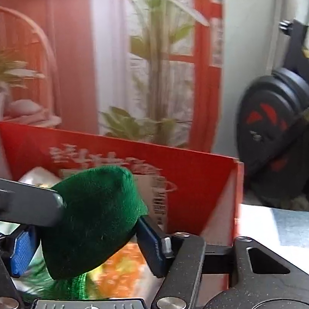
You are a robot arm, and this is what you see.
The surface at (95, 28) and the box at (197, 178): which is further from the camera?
the surface at (95, 28)
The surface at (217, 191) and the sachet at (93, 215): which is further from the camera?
the surface at (217, 191)
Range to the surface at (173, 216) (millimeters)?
approx. 317 millimeters
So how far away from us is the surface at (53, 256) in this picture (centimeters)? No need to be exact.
approx. 13 centimeters
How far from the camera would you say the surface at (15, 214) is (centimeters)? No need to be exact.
approx. 11 centimeters
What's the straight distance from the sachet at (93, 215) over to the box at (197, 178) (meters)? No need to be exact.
approx. 0.18 meters
